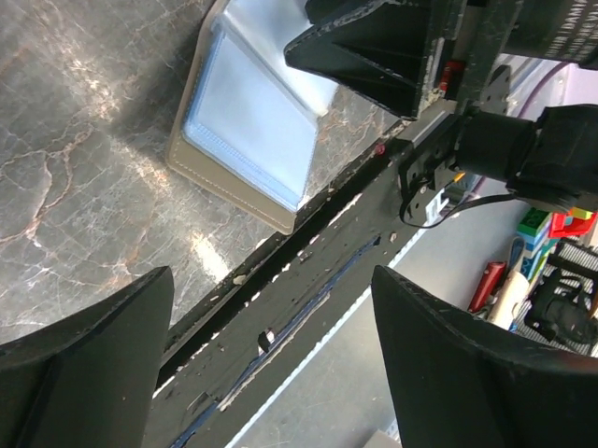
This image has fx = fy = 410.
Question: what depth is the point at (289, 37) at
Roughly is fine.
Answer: That's 24 cm.

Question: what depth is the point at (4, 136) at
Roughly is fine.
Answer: That's 16 cm.

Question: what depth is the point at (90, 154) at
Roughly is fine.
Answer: That's 18 cm.

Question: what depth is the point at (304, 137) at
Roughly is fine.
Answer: That's 27 cm.

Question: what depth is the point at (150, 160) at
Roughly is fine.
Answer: That's 21 cm.

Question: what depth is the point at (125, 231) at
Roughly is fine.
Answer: That's 21 cm.

